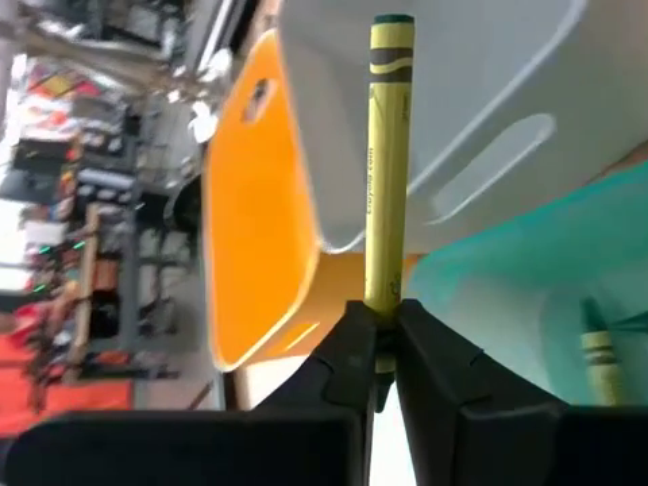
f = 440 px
[INFO] the yellow-green crayon at column 385, row 161 camera depth: 8.8cm.
[INFO] distant one of the surface at column 164, row 281, the green tray at column 612, row 257: The surface at column 164, row 281.
[INFO] closer to camera (the surface at column 408, row 72 vs the surface at column 76, row 254): The surface at column 408, row 72.
[INFO] camera range to the surface at column 66, row 184: 406.0cm.
[INFO] the surface at column 354, row 199/the surface at column 327, row 85 closer to camera: The surface at column 354, row 199.
[INFO] range to the surface at column 103, row 236: 386.8cm.
